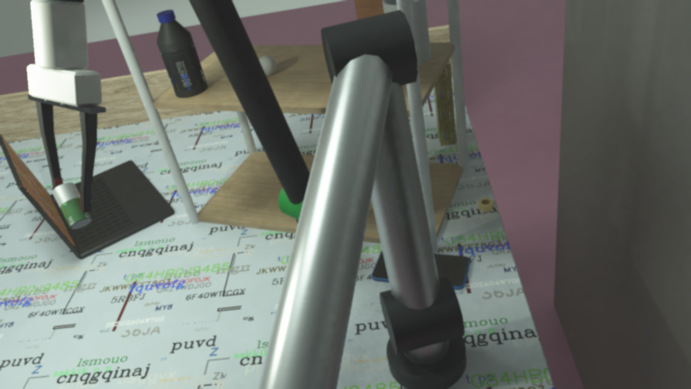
Query: For this image, is the bottle at 180,56 less than 2 m away from the camera?
Result: Yes.
Query: For this image, is the battery at 71,205 less than 0.3 m away from the camera?
Result: No.
Query: For this image, is the nut at 486,204 less than 0.55 m away from the camera?
Result: No.
